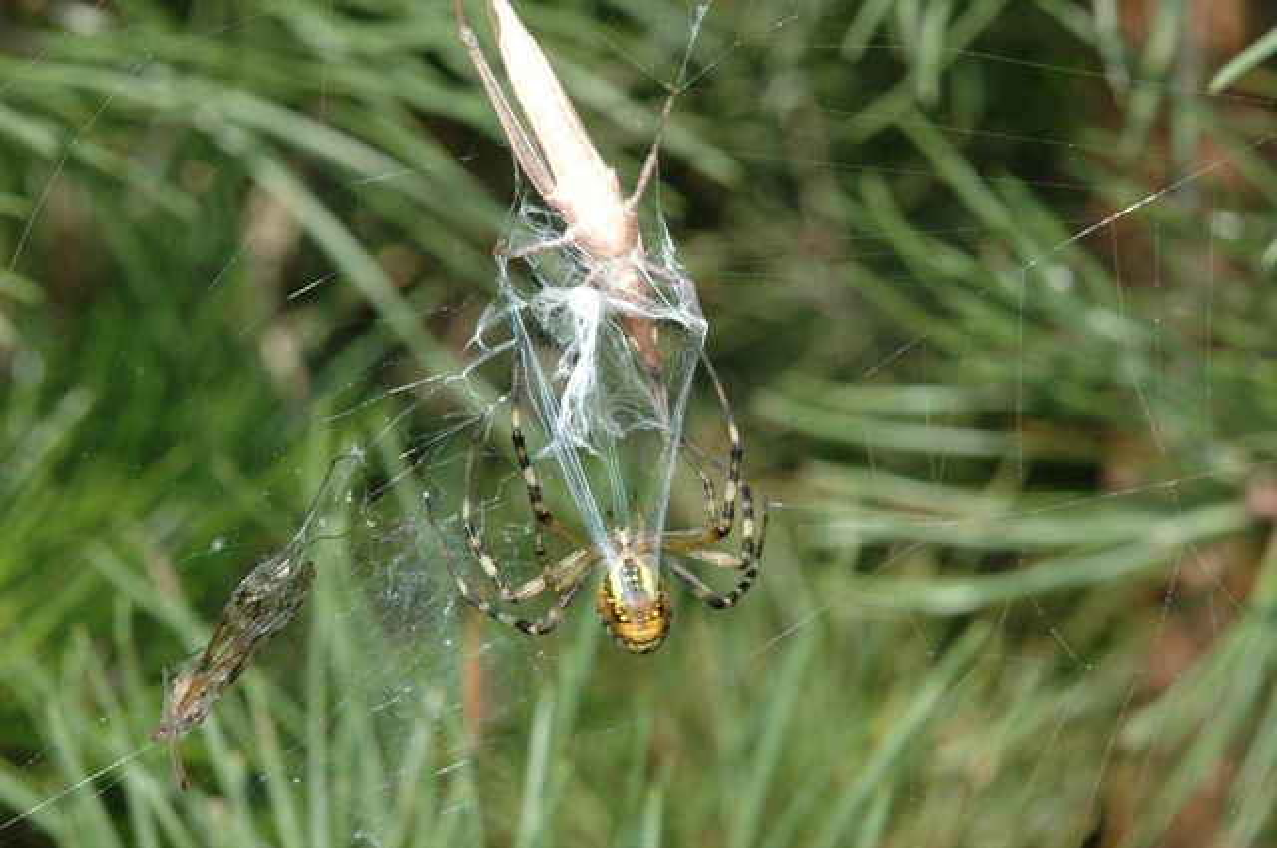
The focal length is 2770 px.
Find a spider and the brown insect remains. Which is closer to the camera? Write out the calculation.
Spider: at (635, 551), depth ≈ 27.3 cm
Brown insect remains: at (232, 647), depth ≈ 23.1 cm
Compare the depths: 23.1 < 27.3
Closer to the camera: brown insect remains
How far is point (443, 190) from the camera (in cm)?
27.6
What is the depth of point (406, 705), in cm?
24.5
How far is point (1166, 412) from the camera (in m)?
0.271
